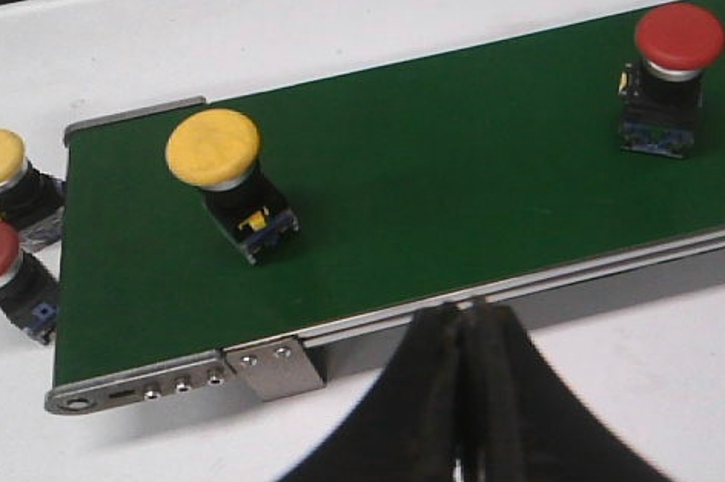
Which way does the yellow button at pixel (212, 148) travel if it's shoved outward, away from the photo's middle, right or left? left
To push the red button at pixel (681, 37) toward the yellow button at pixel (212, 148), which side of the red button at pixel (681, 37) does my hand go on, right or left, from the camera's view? right
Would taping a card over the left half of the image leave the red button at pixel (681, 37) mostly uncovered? yes
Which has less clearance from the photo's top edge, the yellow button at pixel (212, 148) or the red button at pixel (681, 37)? the red button
